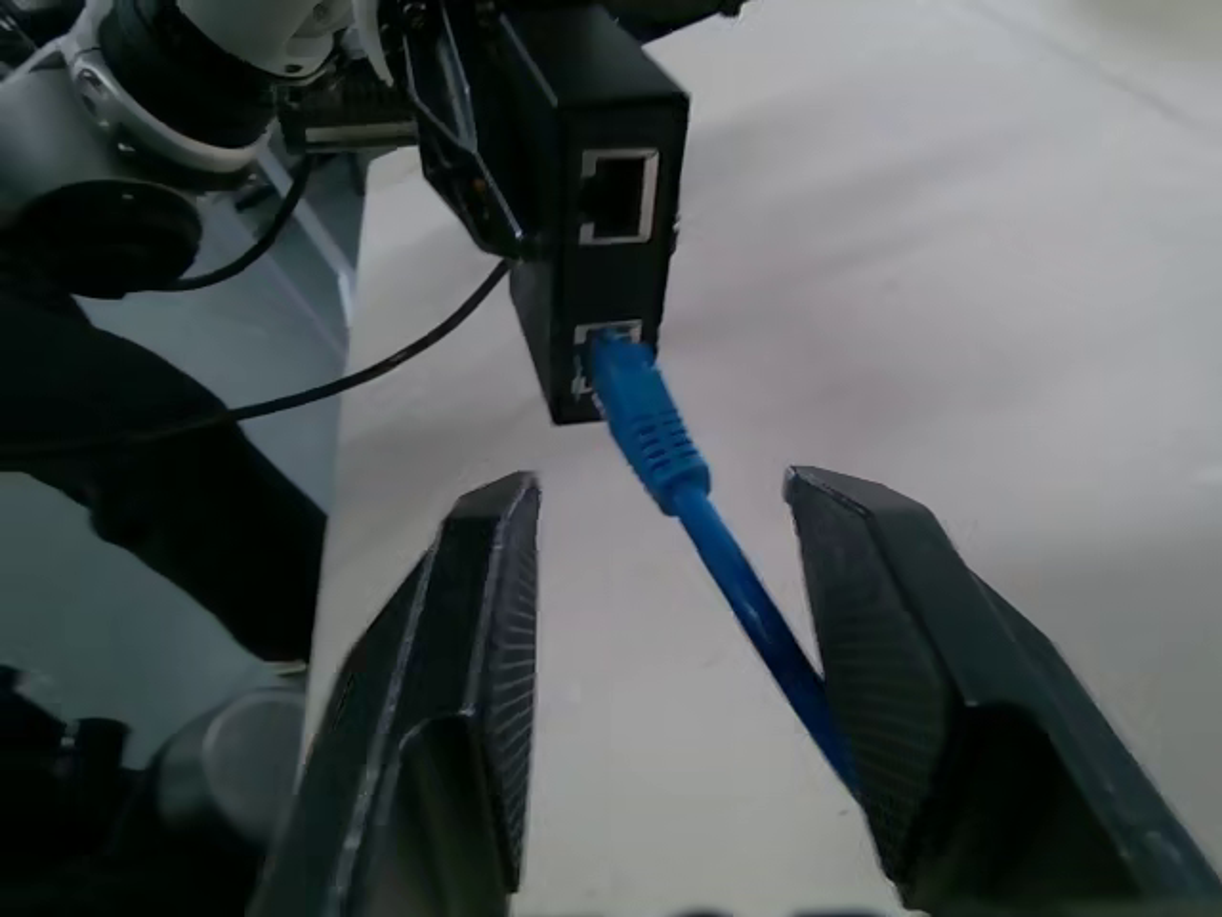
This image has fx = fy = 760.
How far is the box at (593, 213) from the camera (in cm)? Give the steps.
True size ≈ 2.3 cm
Opposite edges: (530, 216), (677, 210)
Apparent size = √((677 - 530)² + (216 - 210)²) = 147 px
Distance from the camera = focal length · true size / apparent size = 760 · 2.3 / 147 = 11.9 cm
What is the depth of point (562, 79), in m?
0.11
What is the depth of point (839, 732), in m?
0.08
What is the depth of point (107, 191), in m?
0.24
